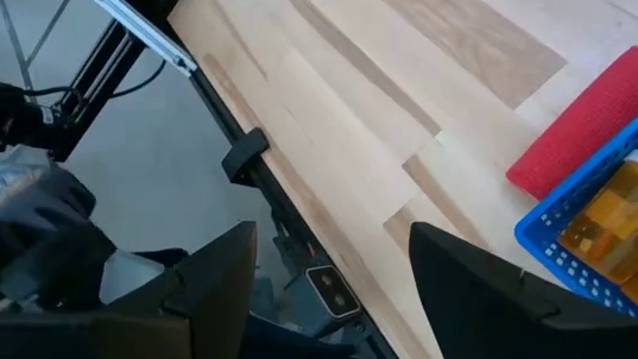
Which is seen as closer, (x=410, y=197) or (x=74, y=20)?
(x=410, y=197)

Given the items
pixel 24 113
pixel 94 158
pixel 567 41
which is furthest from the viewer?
pixel 94 158

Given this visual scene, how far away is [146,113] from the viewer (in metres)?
1.965

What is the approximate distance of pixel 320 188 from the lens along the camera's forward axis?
361mm

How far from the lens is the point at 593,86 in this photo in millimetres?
242

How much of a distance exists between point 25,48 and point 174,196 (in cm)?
224.1

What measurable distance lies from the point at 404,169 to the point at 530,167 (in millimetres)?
98

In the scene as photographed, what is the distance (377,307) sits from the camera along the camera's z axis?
318 mm

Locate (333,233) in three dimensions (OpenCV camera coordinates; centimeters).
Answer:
(1.2, 4.8, 34.7)

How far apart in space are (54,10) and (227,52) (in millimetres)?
3106

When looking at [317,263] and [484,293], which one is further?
[317,263]

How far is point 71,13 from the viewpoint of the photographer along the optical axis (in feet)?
8.338

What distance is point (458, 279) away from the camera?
81 millimetres

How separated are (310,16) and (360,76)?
0.316 feet

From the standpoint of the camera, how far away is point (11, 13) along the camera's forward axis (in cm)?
311.3

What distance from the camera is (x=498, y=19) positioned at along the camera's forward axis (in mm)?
305

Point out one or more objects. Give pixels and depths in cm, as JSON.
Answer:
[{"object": "orange pill bottle", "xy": [620, 213], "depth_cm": 24.0}]

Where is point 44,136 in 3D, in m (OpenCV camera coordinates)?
(-0.411, -0.065, 0.549)
